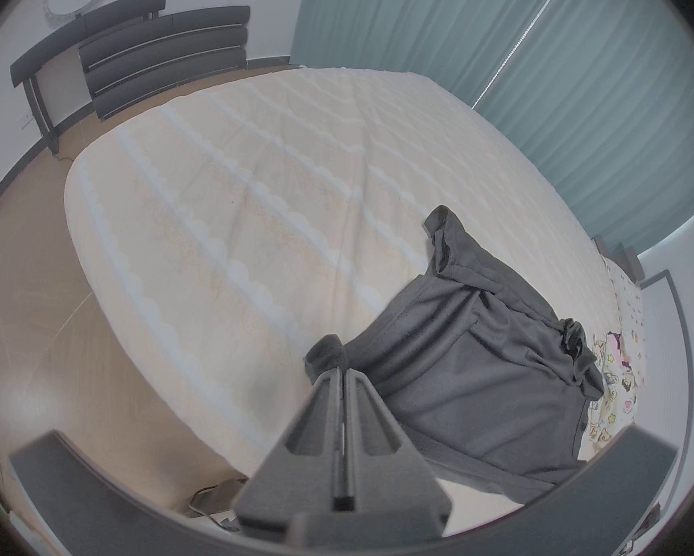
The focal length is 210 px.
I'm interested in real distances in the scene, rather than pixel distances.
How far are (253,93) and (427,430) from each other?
0.526 metres

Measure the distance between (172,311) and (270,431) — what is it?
11.7cm

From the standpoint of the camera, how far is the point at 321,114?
0.968ft

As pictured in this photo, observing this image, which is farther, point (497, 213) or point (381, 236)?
point (497, 213)

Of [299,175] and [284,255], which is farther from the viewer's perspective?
[299,175]

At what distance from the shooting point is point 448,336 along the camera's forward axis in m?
0.181

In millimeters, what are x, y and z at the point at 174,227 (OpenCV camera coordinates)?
(-159, -45, 153)

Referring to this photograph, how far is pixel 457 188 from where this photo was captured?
317 mm

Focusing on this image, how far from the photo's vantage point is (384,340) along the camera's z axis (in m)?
0.168

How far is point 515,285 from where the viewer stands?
9.86 inches

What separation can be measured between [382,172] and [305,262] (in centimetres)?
18.0

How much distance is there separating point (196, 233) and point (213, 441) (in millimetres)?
171

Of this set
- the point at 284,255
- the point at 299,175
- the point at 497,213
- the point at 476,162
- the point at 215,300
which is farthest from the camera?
the point at 476,162

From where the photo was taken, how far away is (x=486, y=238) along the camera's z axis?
0.290 m

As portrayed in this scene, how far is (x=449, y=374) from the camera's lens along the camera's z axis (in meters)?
0.176

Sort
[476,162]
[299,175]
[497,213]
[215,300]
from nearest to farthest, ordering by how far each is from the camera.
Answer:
1. [215,300]
2. [299,175]
3. [497,213]
4. [476,162]

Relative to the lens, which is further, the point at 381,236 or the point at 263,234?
the point at 381,236

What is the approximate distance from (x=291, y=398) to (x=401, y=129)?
1.527 ft

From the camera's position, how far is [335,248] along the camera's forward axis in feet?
0.647

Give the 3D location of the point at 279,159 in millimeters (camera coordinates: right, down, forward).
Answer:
(-82, -143, 222)

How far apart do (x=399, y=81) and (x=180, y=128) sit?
767 millimetres

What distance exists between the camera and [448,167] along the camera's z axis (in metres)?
0.342

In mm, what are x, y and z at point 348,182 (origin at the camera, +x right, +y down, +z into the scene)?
(2, -115, 238)
